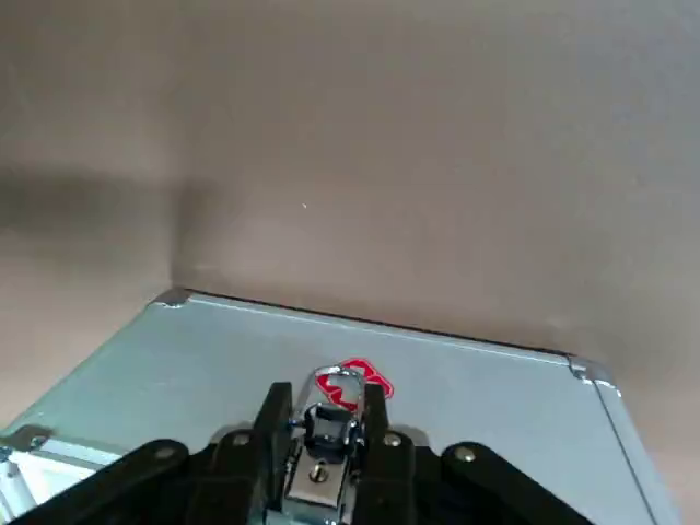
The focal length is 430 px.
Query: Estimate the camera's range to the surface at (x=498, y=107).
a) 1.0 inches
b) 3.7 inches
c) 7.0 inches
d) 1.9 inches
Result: c)
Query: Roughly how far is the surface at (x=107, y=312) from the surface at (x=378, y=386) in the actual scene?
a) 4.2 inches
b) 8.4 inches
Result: b)
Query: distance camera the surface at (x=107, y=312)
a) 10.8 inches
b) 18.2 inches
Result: a)
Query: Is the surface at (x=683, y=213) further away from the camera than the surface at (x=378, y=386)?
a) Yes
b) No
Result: a)
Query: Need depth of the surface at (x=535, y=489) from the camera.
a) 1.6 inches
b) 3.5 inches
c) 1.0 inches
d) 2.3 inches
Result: b)
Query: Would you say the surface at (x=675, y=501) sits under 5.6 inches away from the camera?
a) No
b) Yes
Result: a)
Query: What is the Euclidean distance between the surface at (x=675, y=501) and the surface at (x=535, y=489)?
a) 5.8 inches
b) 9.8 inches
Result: b)
